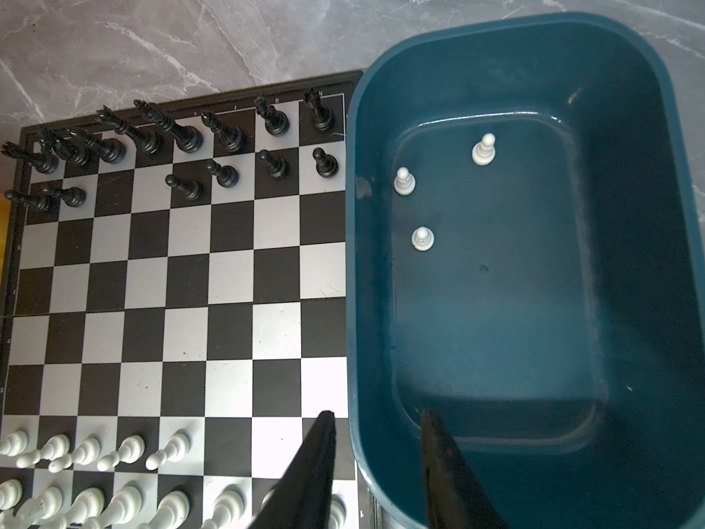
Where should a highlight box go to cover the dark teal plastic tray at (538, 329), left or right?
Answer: right
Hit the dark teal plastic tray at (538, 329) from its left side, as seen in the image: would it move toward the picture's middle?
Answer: no
